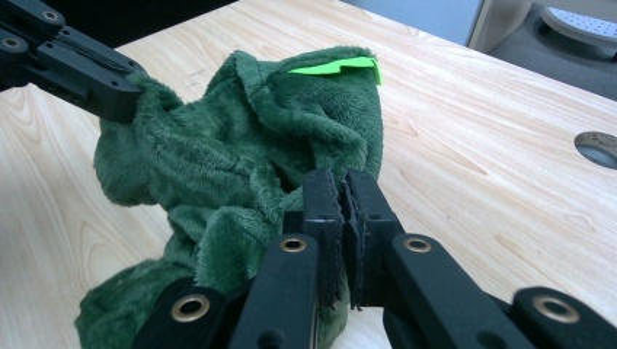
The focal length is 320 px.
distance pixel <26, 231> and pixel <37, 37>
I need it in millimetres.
201 millimetres

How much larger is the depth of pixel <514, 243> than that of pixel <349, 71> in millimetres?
96 millimetres

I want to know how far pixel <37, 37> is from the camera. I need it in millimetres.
140 millimetres

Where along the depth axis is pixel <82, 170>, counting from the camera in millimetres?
304 millimetres

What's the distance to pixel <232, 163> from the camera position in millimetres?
126 millimetres

